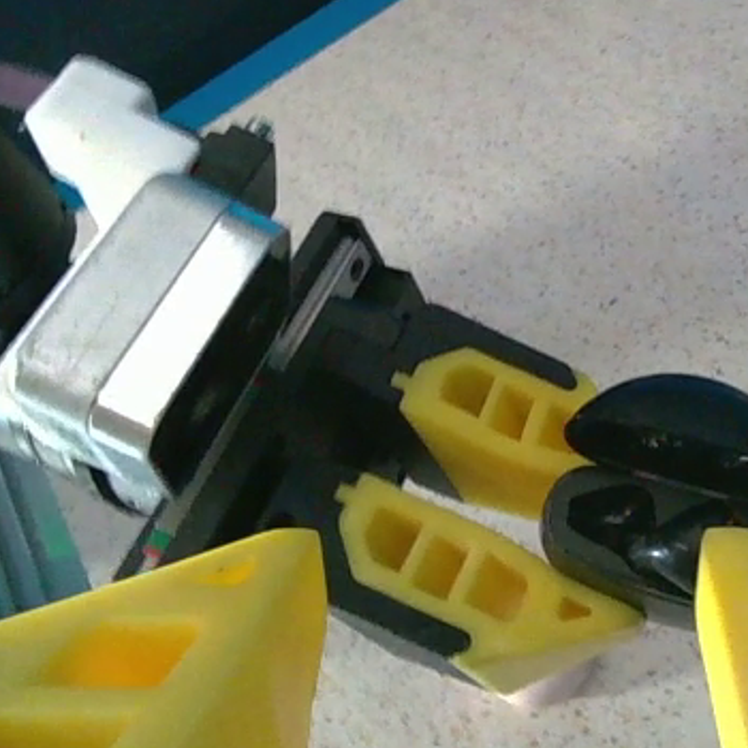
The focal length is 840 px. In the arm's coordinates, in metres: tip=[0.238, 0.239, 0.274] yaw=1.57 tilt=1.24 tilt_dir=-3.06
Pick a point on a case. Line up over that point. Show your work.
Case: at (633, 524)
Going straight down, the gripper lands: below the picture
Offset right in the picture ≈ 0.010 m
Offset up in the picture ≈ 0.030 m
Picture right, in the arm's axes = (cos(yaw), sin(yaw)) = (cos(1.57), sin(1.57)) = (0.001, 1.000)
Picture up, in the arm's axes = (-sin(yaw), cos(yaw)) = (-1.000, 0.001)
Move = offset right · picture right + offset up · picture up = 0.010 · (0.001, 1.000) + 0.030 · (-1.000, 0.001) = (-0.030, 0.010) m
Target = tip + move = (0.238, 0.239) + (-0.030, 0.010) = (0.208, 0.249) m
Length of the move = √((-0.030)² + 0.010²) = 0.032 m
Already lined up (within 0.02 m)? 0.032 ≥ 0.02, so no
